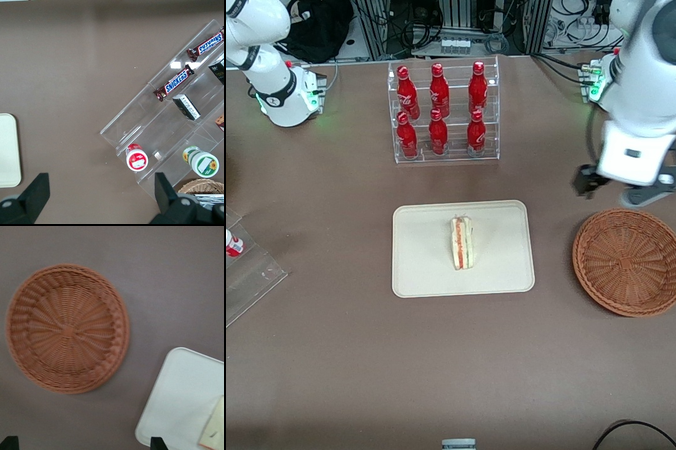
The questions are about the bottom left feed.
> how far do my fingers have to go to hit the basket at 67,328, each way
left by 7.2cm, up by 8.2cm, forward by 40.5cm
